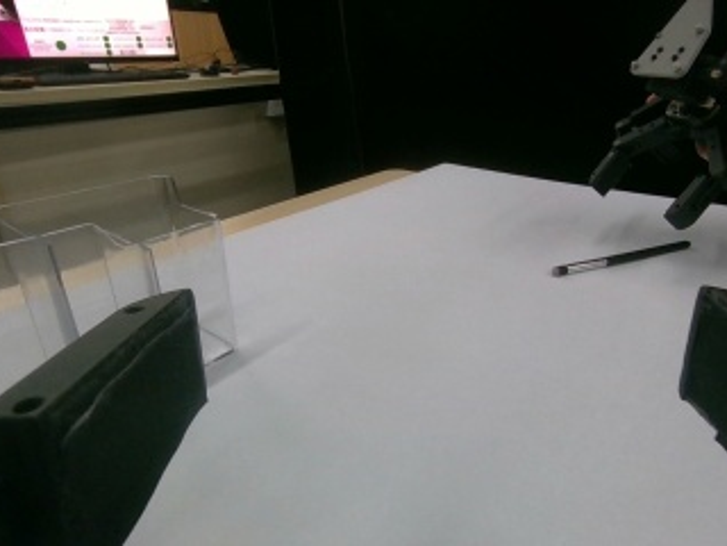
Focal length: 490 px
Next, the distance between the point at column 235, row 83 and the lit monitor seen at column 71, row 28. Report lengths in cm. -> About 49.3 cm apart.
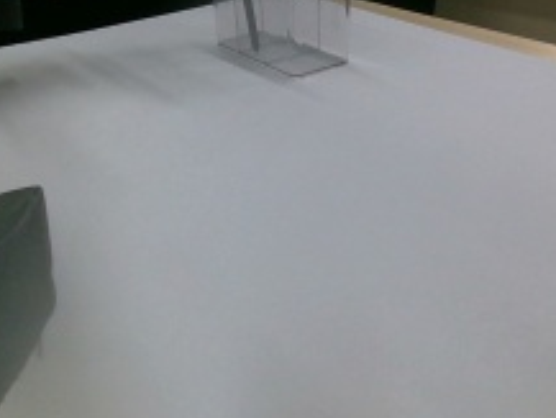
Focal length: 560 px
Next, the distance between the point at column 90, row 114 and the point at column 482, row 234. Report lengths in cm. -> About 28.5 cm apart.
